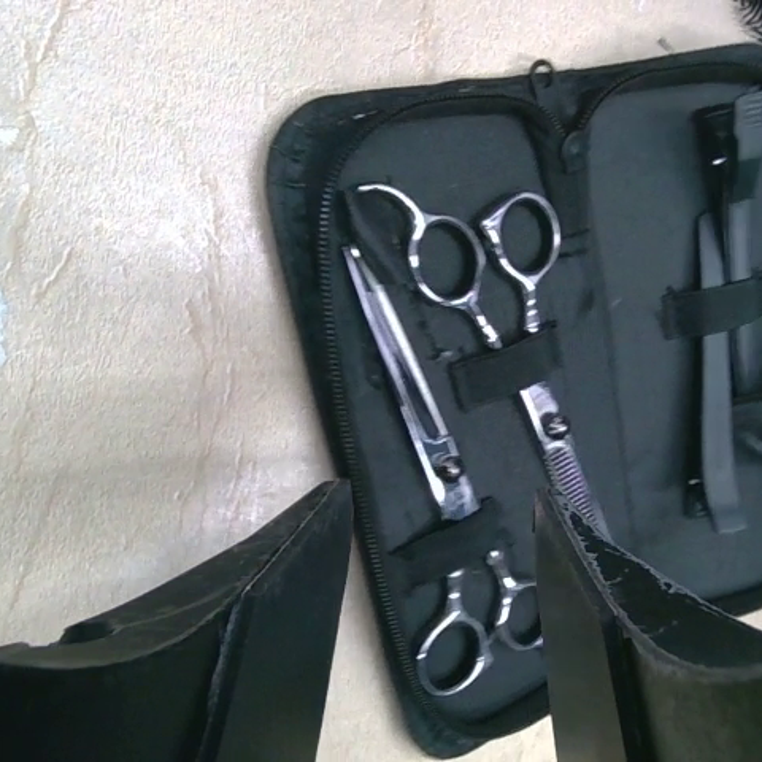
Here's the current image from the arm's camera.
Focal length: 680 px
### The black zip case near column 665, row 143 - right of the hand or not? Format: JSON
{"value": true}

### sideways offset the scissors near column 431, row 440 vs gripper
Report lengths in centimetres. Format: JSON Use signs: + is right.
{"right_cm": -0.6}

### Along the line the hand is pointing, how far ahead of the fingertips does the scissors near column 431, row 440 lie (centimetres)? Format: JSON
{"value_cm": 4.5}

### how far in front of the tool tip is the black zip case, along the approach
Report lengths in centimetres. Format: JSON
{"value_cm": 14.1}

